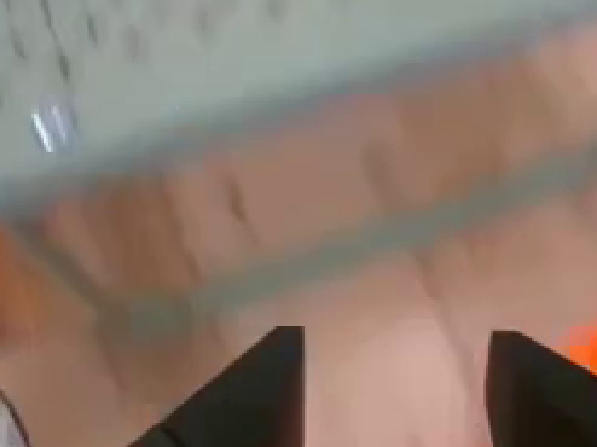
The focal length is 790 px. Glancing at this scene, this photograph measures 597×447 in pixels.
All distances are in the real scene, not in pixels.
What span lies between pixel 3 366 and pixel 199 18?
16.3 cm

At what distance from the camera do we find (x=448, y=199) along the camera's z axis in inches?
11.71

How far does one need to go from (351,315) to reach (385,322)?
0.040 feet

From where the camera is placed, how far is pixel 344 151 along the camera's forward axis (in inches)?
12.04

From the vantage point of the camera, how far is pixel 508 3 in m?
0.169

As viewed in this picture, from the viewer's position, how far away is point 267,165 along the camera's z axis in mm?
304

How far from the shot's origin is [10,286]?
28.8cm

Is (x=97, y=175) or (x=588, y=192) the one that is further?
(x=588, y=192)

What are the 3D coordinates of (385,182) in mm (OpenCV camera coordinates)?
(33, -16, 301)

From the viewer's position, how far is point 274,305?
0.928ft

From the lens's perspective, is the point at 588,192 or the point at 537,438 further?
the point at 588,192

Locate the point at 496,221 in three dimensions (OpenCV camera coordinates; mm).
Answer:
(74, -1, 293)

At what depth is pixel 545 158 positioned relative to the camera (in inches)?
11.93

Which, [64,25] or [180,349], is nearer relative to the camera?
[64,25]

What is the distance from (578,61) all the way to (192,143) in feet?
0.683

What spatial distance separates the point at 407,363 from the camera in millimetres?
274

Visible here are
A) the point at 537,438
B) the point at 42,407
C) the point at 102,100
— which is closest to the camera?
the point at 537,438

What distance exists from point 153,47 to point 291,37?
2.9 centimetres

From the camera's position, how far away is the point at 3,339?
280mm

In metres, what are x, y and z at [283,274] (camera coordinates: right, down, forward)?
(-0.005, 0.018, 0.287)

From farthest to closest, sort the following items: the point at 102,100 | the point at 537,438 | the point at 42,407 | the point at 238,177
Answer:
the point at 238,177
the point at 42,407
the point at 102,100
the point at 537,438
